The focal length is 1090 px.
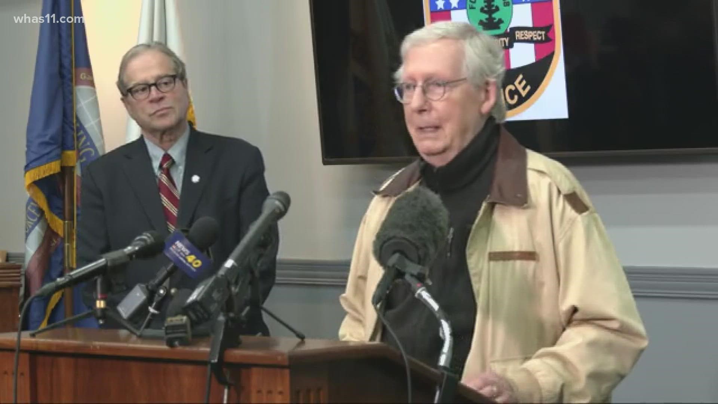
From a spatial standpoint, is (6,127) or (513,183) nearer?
(513,183)

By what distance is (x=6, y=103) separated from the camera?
20.2 feet

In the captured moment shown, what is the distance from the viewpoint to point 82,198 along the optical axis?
4000 mm

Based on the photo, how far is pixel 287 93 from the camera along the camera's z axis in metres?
5.01

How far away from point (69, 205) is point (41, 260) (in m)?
0.29

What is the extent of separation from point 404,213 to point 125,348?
585mm

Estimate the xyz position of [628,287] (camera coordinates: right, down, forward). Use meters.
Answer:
(0.64, 0.20, 2.59)

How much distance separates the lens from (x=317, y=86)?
4742 millimetres

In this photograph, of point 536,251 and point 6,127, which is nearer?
point 536,251

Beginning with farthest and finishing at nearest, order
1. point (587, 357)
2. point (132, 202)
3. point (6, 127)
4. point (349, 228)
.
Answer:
point (6, 127), point (349, 228), point (132, 202), point (587, 357)

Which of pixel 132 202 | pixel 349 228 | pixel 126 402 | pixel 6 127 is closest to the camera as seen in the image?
pixel 126 402

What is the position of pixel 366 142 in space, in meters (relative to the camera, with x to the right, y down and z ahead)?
(0.03, -0.25, 4.66)

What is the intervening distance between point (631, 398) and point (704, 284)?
0.51 metres

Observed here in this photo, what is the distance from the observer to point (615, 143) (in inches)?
160

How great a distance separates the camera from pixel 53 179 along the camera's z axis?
5020 mm

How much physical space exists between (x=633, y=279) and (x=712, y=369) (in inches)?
17.0

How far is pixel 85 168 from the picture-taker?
13.7 feet

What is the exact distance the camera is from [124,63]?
13.0 ft

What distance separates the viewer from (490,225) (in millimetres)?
2678

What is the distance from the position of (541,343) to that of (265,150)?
267 cm

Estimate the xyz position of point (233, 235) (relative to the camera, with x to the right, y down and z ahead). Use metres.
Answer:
(-0.45, 0.12, 3.90)

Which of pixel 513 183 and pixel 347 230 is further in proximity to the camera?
pixel 347 230

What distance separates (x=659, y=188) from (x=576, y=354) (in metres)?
1.74
